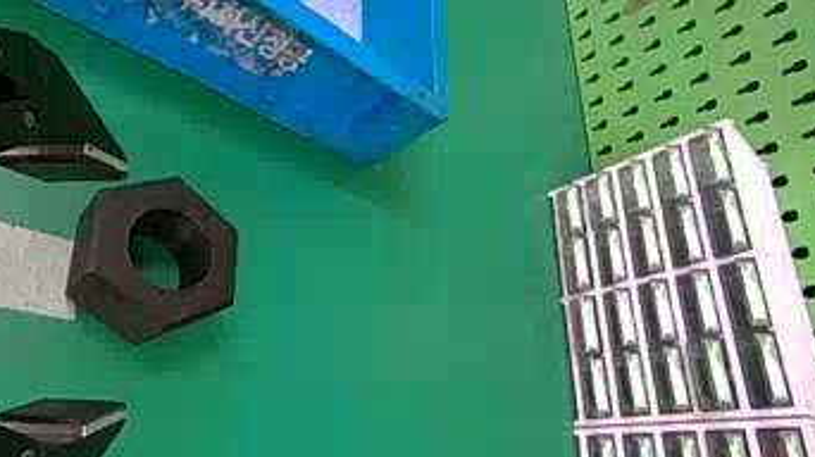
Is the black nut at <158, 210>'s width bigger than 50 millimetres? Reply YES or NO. YES
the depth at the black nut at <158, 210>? About 304 millimetres.
